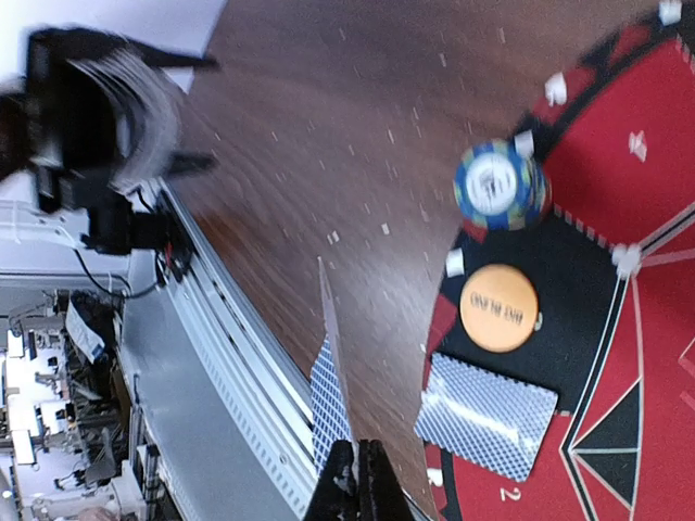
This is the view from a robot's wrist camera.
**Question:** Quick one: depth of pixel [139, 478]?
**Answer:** 732 millimetres.

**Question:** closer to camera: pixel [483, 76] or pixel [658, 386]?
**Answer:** Pixel [658, 386].

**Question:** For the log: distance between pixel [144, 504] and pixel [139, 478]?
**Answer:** 77 millimetres.

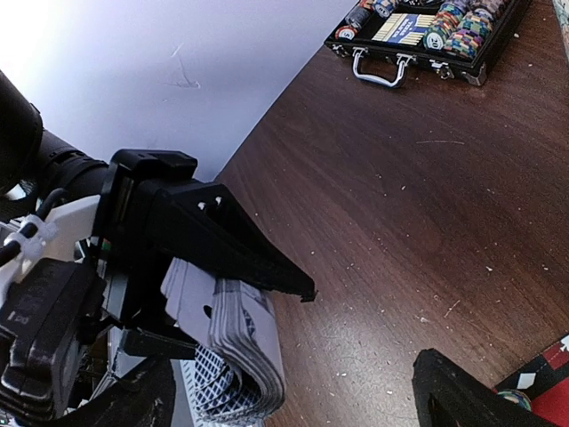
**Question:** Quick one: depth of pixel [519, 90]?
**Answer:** 223 millimetres.

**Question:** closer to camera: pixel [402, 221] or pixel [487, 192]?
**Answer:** Pixel [487, 192].

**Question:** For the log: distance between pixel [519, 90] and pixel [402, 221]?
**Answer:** 186 millimetres.

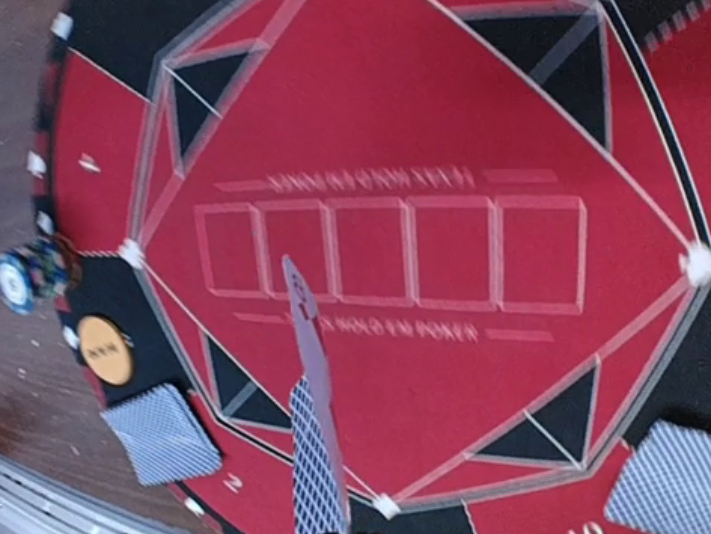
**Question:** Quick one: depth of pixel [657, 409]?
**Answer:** 195 millimetres.

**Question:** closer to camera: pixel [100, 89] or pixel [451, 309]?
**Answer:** Pixel [451, 309].

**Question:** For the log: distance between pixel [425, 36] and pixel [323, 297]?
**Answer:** 126 millimetres.

